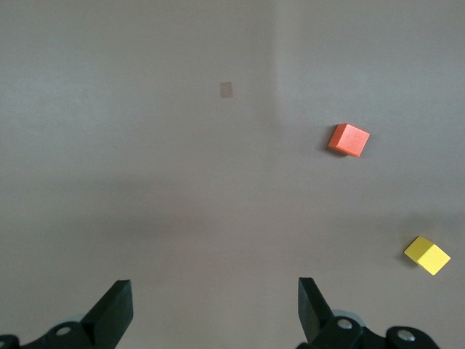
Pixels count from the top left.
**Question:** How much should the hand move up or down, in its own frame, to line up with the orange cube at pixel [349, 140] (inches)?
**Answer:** 3.9 up

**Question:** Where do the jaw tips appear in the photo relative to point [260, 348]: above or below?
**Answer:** above

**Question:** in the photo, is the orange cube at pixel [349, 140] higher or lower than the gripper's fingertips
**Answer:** higher

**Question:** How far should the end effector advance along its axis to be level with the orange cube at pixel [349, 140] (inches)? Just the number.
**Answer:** 14.6

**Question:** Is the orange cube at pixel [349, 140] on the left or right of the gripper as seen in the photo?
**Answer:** right

